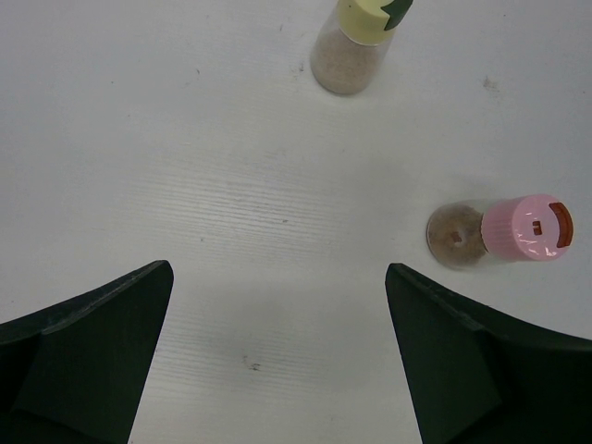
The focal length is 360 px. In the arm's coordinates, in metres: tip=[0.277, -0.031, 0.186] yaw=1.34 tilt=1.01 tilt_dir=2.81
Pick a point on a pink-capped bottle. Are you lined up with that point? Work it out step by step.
Pink-capped bottle: pixel (515, 230)
Where the gripper would land, going straight down: (258, 269)
Offset right in the picture: about 0.165 m
Offset up in the picture: about 0.025 m
Picture right, in the arm's axes = (cos(yaw), sin(yaw)) = (cos(1.34), sin(1.34)) = (0.229, 0.973)
Picture up, in the arm's axes = (-sin(yaw), cos(yaw)) = (-0.973, 0.229)
Move = offset right * picture right + offset up * picture up = 0.165 * (0.229, 0.973) + 0.025 * (-0.973, 0.229) = (0.013, 0.166) m
New position = tip + move = (0.277, -0.031) + (0.013, 0.166) = (0.290, 0.135) m
Length of the move = sqrt(0.013^2 + 0.166^2) = 0.167 m
Lined up (within 0.02 m)? 0.167 >= 0.02, so no
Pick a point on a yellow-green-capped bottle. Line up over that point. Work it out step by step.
Yellow-green-capped bottle: pixel (356, 40)
Where the gripper would land, going straight down: (258, 269)
Offset right in the picture: about 0.067 m
Offset up in the picture: about 0.170 m
Picture right, in the arm's axes = (cos(yaw), sin(yaw)) = (cos(1.34), sin(1.34)) = (0.229, 0.973)
Picture up, in the arm's axes = (-sin(yaw), cos(yaw)) = (-0.973, 0.229)
Move = offset right * picture right + offset up * picture up = 0.067 * (0.229, 0.973) + 0.170 * (-0.973, 0.229) = (-0.150, 0.104) m
New position = tip + move = (0.277, -0.031) + (-0.150, 0.104) = (0.127, 0.073) m
Length of the move = sqrt((-0.150)^2 + 0.104^2) = 0.183 m
Already lined up (within 0.02 m)? 0.183 >= 0.02, so no
